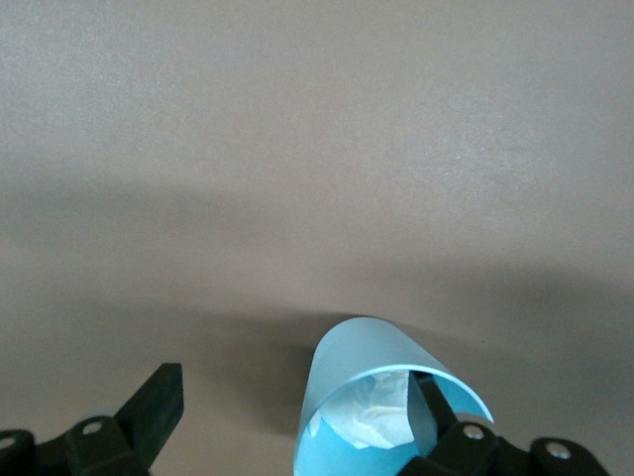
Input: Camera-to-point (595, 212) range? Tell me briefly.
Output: From the viewpoint of this photo, point (595, 212) is 0.211 m away.
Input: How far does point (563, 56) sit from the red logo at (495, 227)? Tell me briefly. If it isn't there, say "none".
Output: none
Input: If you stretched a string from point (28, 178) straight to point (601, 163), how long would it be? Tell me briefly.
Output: Measured point to point, point (28, 178) and point (601, 163) are 0.305 m apart.
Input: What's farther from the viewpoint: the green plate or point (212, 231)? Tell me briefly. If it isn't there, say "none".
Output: none
